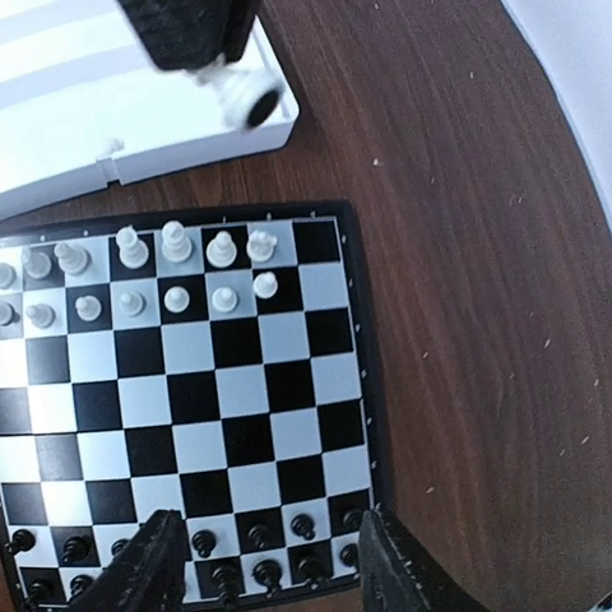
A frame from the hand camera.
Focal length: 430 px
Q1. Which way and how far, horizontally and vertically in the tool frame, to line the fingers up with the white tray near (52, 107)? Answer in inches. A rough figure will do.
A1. left 7 inches / up 4 inches

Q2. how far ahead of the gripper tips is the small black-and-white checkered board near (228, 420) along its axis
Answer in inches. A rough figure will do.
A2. roughly 6 inches

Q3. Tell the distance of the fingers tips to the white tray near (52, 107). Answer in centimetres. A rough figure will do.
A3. roughly 34 centimetres

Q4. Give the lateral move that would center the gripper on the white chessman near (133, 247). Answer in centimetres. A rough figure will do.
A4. left 8 centimetres

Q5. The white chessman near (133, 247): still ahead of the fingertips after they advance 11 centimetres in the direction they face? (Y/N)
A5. Y

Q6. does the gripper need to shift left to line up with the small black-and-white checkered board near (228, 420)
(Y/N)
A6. Y

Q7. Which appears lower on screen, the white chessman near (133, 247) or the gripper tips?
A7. the gripper tips

